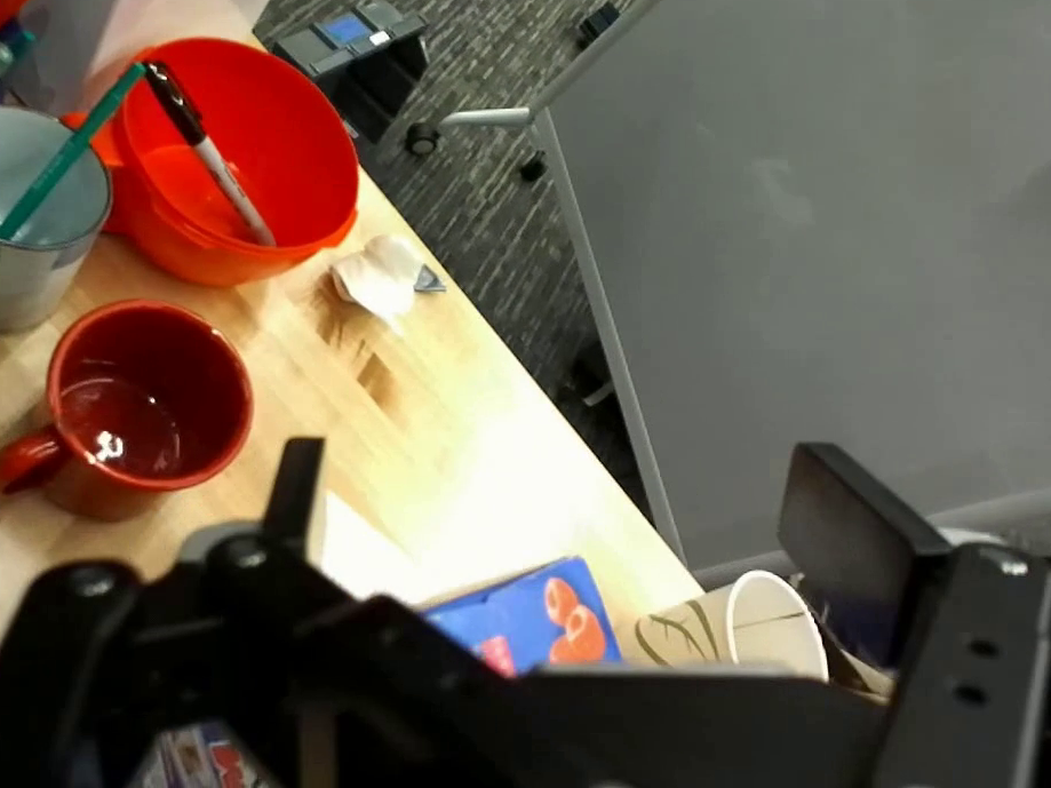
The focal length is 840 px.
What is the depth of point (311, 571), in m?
0.110
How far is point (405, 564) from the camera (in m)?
0.506
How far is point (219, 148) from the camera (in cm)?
52.8
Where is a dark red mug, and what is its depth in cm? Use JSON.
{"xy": [145, 412], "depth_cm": 44.6}
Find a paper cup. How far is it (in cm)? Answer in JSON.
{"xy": [775, 627], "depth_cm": 53.9}
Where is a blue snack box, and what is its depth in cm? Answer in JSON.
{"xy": [524, 618], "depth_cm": 21.8}
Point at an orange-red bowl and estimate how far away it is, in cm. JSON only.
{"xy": [312, 159], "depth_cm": 51.0}
